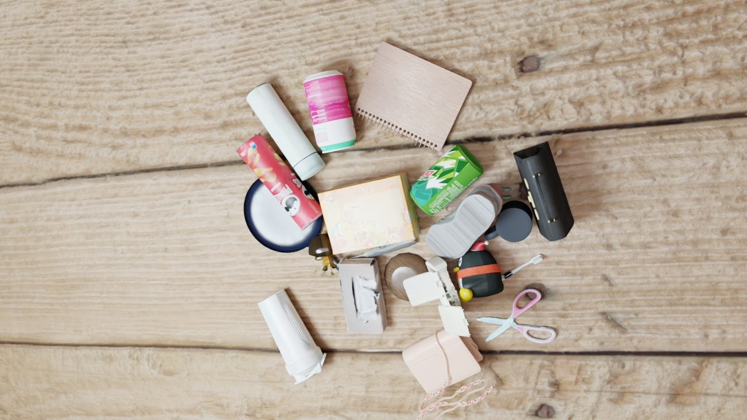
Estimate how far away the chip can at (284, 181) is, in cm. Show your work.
Opposite edges: (247, 140), (314, 220)
True span parallel to the image plane ≈ 23.6 cm
Apparent span = √((314 − 247)² + (220 − 140)²) = 104 px
Focal length ≈ 540 px
Distance from the camera = focal length × true span ÷ apparent span = 540 × 23.6 ÷ 104 = 122.5 cm
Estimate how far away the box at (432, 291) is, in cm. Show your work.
Opposite edges: (435, 256), (467, 336)
True span parallel to the image plane ≈ 18.0 cm
Apparent span = √((467 − 435)² + (336 − 256)²) = 86 px
Distance from the camera = focal length × true span ÷ apparent span = 540 × 18.0 ÷ 86 = 113.0 cm
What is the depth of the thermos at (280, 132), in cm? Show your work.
Opposite edges: (254, 87), (315, 175)
True span parallel to the image plane ≈ 24.1 cm
Apparent span = √((315 − 254)² + (175 − 87)²) = 107 px
Distance from the camera = focal length × true span ÷ apparent span = 540 × 24.1 ÷ 107 = 121.6 cm
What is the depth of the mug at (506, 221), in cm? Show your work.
Opposite edges: (485, 232), (530, 232)
True span parallel to the image plane ≈ 9.3 cm
Apparent span = 530 − 485 = 45 px
Distance from the camera = focal length × true span ÷ apparent span = 540 × 9.3 ÷ 45 = 111.6 cm
